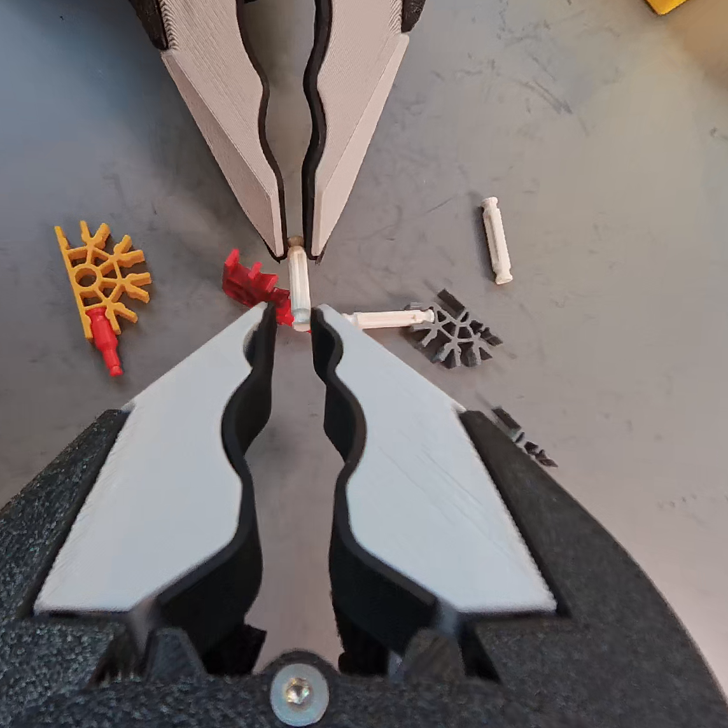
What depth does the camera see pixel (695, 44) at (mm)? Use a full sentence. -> Measured from the camera, pixel (695, 44) is 266 millimetres away.
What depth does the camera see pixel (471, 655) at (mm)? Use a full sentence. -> Measured from the camera, pixel (471, 655) is 63 millimetres away.
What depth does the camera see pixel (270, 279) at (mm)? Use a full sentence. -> Measured from the camera, pixel (270, 279) is 159 millimetres away.
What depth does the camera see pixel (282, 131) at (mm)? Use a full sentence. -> Measured from the camera, pixel (282, 131) is 188 millimetres away.
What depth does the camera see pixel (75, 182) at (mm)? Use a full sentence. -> Measured from the camera, pixel (75, 182) is 159 millimetres away.
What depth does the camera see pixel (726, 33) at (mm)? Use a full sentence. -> Measured from the camera, pixel (726, 33) is 274 millimetres away.
